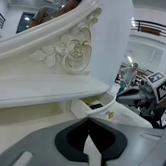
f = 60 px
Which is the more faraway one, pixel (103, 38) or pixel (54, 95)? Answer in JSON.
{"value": "pixel (103, 38)"}

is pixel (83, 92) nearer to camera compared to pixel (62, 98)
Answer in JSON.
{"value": false}

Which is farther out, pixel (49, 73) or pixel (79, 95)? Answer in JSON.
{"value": "pixel (49, 73)"}

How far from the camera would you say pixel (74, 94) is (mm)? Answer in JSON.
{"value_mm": 116}

